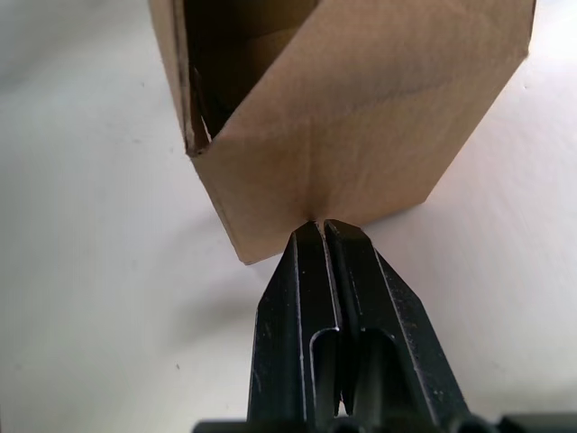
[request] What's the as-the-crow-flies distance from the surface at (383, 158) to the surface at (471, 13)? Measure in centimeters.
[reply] 3.3 centimeters.
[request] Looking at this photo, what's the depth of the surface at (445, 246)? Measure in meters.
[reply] 0.112 meters.
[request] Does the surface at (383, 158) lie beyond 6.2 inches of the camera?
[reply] No.
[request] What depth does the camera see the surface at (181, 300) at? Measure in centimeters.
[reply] 10.7 centimeters.
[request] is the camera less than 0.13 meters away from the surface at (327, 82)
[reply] Yes.
